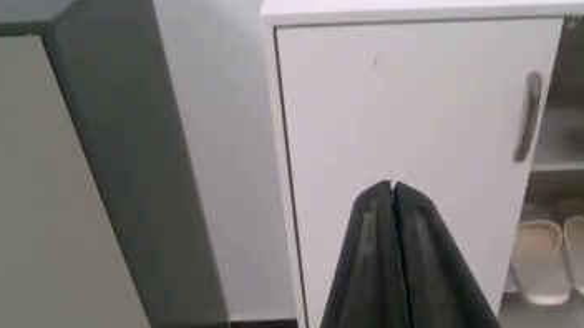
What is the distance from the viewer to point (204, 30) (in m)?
0.840

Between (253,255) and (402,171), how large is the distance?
1.776ft

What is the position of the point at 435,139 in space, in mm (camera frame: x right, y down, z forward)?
(150, -25, 577)

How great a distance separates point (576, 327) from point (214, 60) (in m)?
0.793

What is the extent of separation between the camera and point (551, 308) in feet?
3.269

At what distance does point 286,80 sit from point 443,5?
6.29 inches

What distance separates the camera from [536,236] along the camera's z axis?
0.845 m

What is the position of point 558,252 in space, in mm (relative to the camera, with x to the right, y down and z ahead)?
(414, 137, 822)

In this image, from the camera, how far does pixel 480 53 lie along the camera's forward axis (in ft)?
1.716

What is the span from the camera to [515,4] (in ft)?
1.634

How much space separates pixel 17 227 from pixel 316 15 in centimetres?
42.2

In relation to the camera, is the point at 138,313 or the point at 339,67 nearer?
the point at 339,67

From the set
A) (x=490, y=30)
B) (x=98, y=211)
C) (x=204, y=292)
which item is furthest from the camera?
(x=204, y=292)

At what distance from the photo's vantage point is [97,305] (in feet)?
2.396

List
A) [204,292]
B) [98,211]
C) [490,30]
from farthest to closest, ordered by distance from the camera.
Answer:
[204,292], [98,211], [490,30]

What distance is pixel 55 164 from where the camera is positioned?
611 mm

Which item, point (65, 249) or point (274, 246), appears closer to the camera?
point (65, 249)

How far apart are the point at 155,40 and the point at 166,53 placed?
0.042m

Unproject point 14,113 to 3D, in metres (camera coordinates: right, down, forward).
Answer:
(-0.270, -0.047, 0.579)

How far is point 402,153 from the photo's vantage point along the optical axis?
58.7 centimetres

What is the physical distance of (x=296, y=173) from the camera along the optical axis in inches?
23.86

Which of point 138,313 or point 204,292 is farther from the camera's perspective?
point 204,292

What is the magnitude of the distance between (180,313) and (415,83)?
0.518 metres
